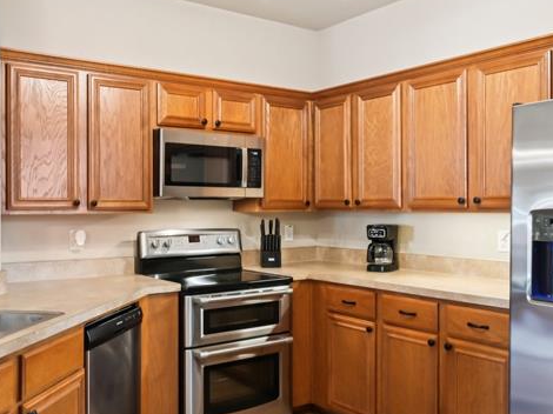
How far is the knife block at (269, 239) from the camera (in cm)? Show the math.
Edges: (270, 218), (270, 268)
Physical size: about 35.3 cm
Size in the image = 268 - 218 = 50 px
Focal length: about 570 px
Distance from the camera = focal length * physical size / size in the image = 570 * 35.3 / 50 = 402.4 cm
